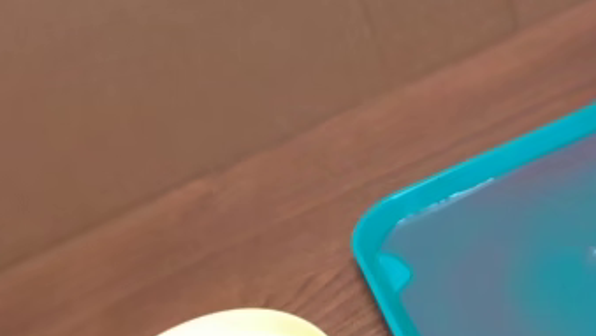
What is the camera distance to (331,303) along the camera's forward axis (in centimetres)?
36.7

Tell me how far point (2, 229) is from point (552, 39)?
609 millimetres

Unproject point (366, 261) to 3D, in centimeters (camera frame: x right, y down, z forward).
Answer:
(4.4, 6.1, 37.0)

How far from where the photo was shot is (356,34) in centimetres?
59.8

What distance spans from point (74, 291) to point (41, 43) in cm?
24.2

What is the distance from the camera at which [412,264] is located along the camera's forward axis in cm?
36.6

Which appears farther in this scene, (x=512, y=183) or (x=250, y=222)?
(x=250, y=222)

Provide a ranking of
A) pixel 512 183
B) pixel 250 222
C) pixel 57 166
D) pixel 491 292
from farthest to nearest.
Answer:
pixel 57 166 → pixel 250 222 → pixel 512 183 → pixel 491 292

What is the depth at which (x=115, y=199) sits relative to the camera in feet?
2.054

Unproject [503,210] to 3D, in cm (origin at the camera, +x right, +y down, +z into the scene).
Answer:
(13.3, 2.8, 37.6)

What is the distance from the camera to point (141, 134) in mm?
602

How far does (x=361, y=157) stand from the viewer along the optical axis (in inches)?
20.45

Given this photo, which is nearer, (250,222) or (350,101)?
(250,222)

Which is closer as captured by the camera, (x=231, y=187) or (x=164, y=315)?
(x=164, y=315)

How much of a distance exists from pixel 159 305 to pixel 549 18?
1.597 ft

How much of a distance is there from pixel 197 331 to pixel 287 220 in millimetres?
149

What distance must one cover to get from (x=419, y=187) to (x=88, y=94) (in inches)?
13.89

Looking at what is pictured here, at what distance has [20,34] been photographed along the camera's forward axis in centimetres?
54.3

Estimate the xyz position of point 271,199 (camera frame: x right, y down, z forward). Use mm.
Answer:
(-24, 29, 517)

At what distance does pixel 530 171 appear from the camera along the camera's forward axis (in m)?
0.400

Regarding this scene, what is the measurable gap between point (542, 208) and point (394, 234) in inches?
3.76

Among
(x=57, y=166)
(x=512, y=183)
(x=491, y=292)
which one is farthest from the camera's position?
(x=57, y=166)

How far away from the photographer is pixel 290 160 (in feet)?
1.866
